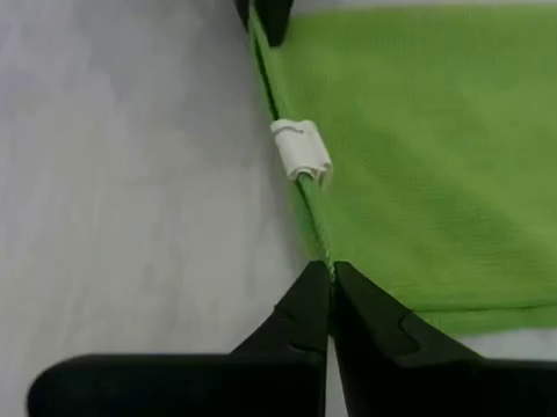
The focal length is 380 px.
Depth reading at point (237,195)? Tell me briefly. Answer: The camera is 0.150 metres from point (237,195).
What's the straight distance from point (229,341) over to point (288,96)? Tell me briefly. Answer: ~0.107 metres
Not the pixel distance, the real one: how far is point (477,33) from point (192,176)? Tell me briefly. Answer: About 0.160 metres.
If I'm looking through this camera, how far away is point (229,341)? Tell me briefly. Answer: Maybe 0.130 metres.
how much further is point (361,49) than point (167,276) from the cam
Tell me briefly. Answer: 0.045 metres behind.
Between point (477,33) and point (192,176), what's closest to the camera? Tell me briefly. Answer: Point (192,176) is closer to the camera.
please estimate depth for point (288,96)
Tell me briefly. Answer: That's 0.171 metres.
